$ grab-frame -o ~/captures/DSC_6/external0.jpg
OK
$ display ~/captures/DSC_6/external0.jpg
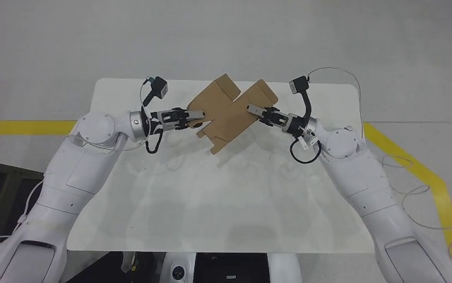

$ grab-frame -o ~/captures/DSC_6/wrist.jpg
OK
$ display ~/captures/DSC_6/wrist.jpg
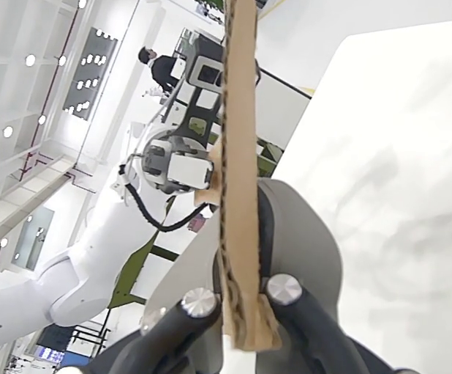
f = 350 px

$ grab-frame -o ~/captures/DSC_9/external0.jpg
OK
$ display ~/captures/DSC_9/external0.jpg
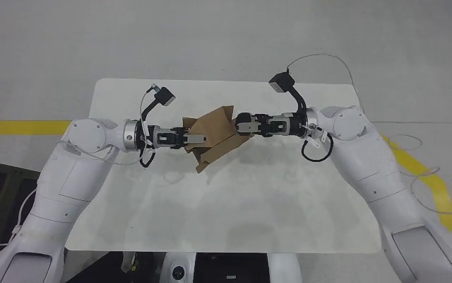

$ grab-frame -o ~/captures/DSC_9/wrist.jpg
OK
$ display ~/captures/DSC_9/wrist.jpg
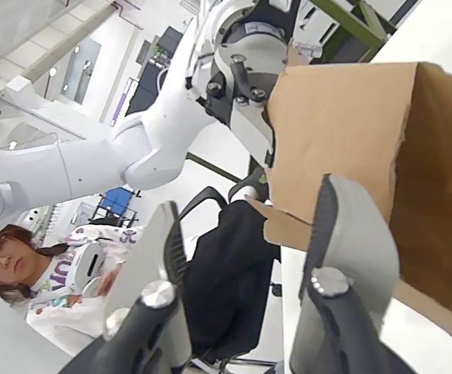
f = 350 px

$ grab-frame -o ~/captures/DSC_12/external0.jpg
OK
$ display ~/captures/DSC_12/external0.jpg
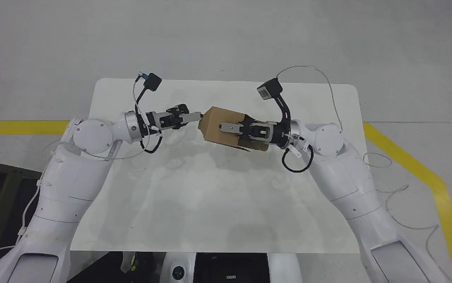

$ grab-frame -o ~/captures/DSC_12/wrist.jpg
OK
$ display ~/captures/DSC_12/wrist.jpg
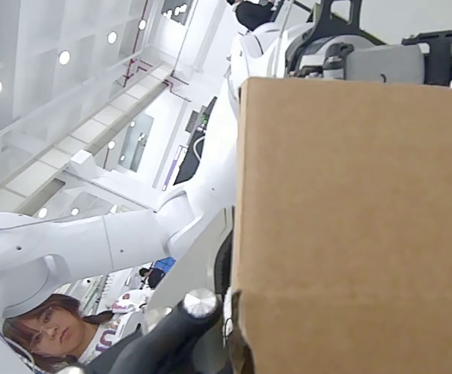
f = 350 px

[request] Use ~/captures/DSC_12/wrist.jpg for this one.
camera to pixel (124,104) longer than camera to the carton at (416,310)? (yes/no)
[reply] yes
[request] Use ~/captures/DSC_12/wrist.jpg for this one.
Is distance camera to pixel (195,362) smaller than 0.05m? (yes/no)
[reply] no
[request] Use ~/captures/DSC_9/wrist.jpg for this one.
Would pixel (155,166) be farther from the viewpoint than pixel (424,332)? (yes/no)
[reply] yes
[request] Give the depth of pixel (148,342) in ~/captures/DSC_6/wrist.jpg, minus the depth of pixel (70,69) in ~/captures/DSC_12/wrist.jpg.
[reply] -5.925m
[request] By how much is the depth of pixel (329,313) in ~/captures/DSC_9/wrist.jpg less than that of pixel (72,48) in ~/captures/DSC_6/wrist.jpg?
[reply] 6.005m
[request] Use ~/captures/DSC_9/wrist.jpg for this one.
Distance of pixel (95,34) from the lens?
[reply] 6.040m
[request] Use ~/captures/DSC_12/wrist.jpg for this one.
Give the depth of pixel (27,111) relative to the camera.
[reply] 5.576m
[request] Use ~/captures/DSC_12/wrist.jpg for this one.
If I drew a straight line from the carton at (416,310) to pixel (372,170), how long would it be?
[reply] 0.037m
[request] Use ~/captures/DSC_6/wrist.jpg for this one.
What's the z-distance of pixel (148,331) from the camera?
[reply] 0.078m
